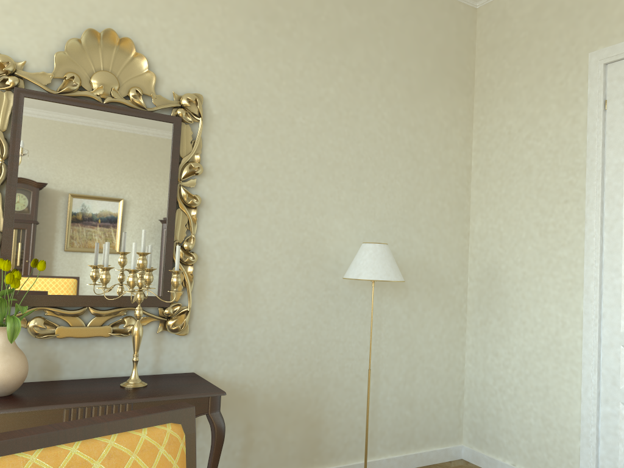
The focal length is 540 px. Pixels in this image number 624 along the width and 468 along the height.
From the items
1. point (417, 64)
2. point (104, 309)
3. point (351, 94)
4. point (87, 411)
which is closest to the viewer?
point (87, 411)

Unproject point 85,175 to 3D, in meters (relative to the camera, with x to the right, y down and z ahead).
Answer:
(-1.15, -0.29, 2.74)

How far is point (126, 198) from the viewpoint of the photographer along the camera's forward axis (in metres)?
2.84

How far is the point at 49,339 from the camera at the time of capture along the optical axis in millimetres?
2684

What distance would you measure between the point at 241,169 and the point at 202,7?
0.96 m

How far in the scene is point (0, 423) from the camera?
2.12 meters

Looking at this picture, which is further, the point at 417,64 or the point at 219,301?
the point at 417,64

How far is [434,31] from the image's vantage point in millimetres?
4047

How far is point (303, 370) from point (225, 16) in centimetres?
220

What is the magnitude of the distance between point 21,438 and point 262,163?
2.52m

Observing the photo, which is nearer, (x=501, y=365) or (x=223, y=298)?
(x=223, y=298)

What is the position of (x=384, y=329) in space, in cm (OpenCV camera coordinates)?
(50, 66, 374)

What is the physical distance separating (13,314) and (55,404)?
24.7 inches

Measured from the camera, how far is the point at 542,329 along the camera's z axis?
11.7 feet

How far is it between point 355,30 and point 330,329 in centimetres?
202

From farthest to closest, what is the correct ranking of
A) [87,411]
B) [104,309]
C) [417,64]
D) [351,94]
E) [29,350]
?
[417,64]
[351,94]
[104,309]
[29,350]
[87,411]

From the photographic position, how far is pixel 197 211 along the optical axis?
3085mm

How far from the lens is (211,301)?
10.2 ft

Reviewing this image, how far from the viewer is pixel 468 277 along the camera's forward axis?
4164 mm

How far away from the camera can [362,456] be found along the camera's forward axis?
11.9 feet

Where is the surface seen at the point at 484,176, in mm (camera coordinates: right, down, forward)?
(1309, -436, 4094)

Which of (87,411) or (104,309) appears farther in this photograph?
(104,309)

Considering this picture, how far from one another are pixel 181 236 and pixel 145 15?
1.23 m
